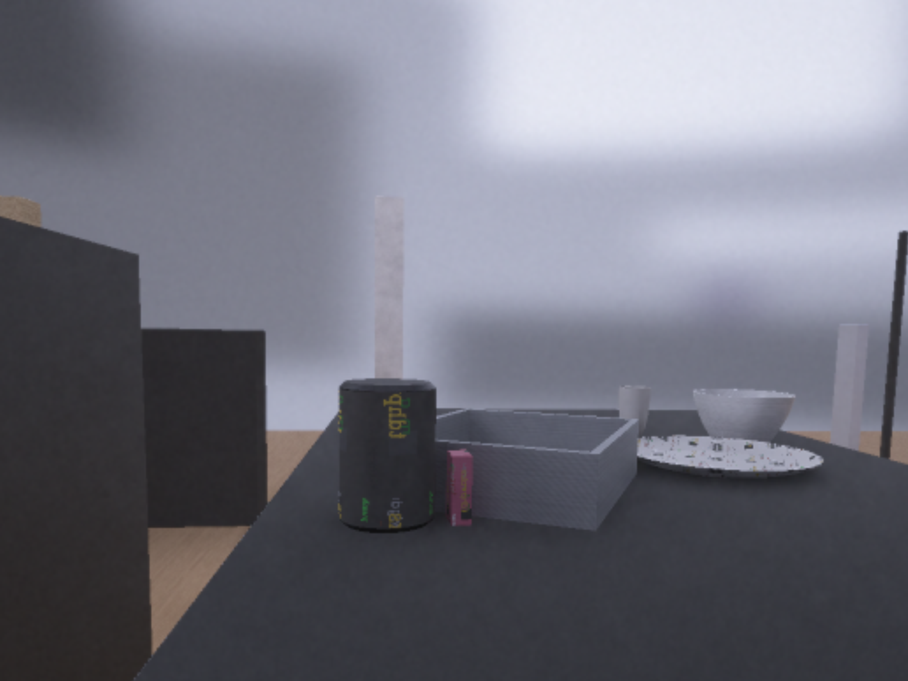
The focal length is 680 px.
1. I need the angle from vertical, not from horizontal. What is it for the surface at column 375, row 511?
0°
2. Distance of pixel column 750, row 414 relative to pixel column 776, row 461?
10.2 centimetres
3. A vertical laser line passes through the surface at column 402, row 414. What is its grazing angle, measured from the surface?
0°
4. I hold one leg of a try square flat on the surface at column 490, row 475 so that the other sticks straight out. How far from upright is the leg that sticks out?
90°
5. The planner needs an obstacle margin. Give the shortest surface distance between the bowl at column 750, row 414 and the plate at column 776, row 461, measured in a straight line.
2.4 centimetres
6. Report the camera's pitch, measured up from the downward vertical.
89°
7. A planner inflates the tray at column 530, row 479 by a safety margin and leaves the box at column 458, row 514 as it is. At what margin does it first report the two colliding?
0.5 centimetres
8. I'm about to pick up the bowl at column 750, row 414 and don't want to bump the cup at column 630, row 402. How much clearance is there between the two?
6.5 centimetres
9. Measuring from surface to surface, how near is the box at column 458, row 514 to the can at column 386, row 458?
1.0 centimetres
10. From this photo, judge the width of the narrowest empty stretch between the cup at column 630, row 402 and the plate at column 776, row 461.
11.3 centimetres
